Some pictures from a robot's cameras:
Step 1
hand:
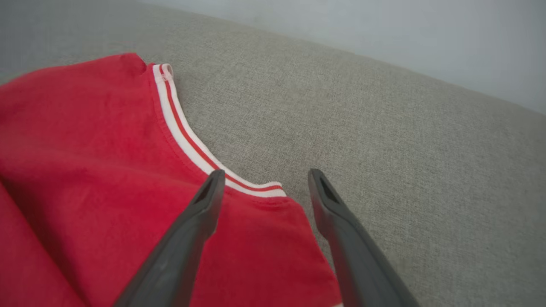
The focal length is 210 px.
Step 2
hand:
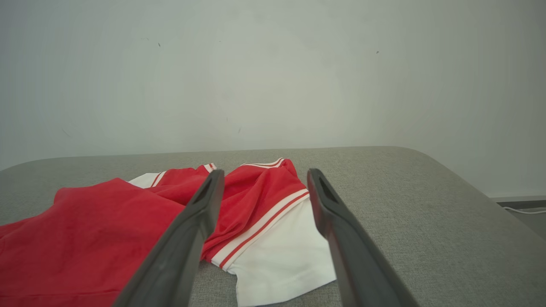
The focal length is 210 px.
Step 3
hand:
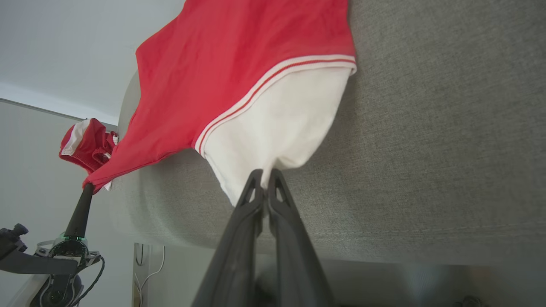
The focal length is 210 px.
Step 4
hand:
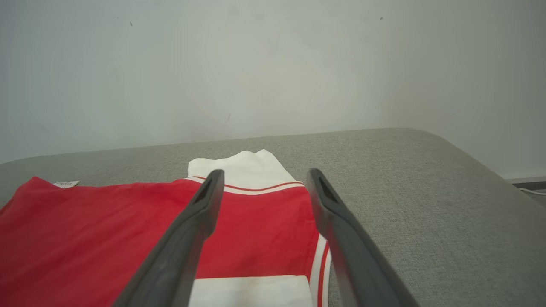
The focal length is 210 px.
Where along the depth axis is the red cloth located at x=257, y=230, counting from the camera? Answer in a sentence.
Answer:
The red cloth located at x=257, y=230 has a depth from the camera of 210 millimeters.
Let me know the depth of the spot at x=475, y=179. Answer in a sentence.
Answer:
The distance between the lens and the spot at x=475, y=179 is 254 millimeters.
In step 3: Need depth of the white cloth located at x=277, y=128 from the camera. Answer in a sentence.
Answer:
The white cloth located at x=277, y=128 sits 138 millimeters from the camera.
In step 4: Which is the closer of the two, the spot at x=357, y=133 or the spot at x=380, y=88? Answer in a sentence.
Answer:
Comparing how far the spot at x=357, y=133 and the spot at x=380, y=88 are from the camera, the nearer is the spot at x=357, y=133.
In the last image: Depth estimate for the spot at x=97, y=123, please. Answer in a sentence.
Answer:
The picture puts the spot at x=97, y=123 at a depth of 581 millimeters.
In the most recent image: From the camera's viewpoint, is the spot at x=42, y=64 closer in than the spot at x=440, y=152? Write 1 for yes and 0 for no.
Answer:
0
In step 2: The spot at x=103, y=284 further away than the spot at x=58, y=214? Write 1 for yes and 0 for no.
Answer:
0
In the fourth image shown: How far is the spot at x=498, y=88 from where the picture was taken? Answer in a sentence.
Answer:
As far as I can tell, the spot at x=498, y=88 is 436 millimeters from the camera.
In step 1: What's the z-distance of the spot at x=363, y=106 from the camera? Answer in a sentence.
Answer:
As far as I can tell, the spot at x=363, y=106 is 172 millimeters from the camera.
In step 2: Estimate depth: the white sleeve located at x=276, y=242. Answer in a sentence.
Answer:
The distance from the camera to the white sleeve located at x=276, y=242 is 232 millimeters.
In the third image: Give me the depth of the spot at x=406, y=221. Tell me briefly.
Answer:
The depth of the spot at x=406, y=221 is 117 millimeters.
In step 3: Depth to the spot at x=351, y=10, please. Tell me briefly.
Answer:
The spot at x=351, y=10 sits 145 millimeters from the camera.
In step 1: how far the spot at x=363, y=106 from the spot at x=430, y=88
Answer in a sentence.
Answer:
The distance separating the spot at x=363, y=106 and the spot at x=430, y=88 is roughly 94 millimeters.
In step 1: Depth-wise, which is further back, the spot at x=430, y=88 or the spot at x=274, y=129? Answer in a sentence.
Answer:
When the spot at x=430, y=88 and the spot at x=274, y=129 are compared by camera distance, the farther is the spot at x=430, y=88.
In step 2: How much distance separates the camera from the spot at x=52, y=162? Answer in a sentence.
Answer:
The camera is separated from the spot at x=52, y=162 by 431 millimeters.
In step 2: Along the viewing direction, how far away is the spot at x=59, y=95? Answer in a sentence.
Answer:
Measured from the camera, the spot at x=59, y=95 is 590 millimeters away.
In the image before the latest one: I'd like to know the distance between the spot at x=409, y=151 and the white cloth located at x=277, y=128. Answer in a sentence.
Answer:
The distance of the spot at x=409, y=151 from the white cloth located at x=277, y=128 is about 77 millimeters.
